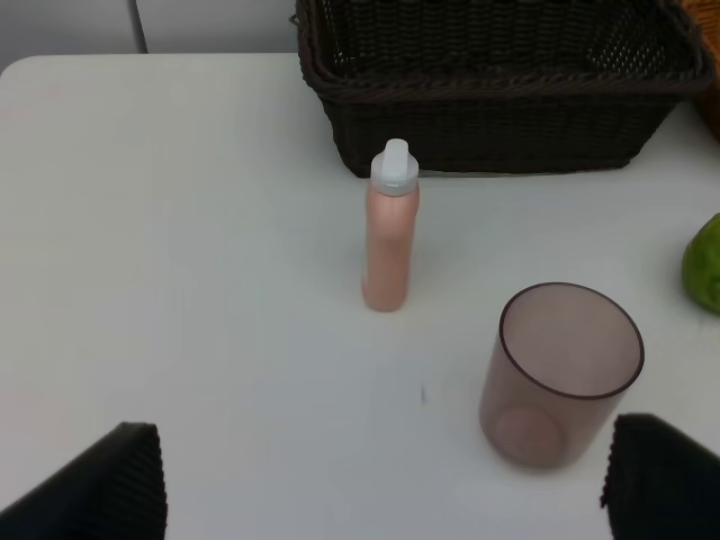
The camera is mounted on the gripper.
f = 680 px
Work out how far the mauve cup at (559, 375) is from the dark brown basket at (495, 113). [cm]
20.2 centimetres

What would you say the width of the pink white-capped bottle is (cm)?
3.0 centimetres

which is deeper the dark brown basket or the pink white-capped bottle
The dark brown basket

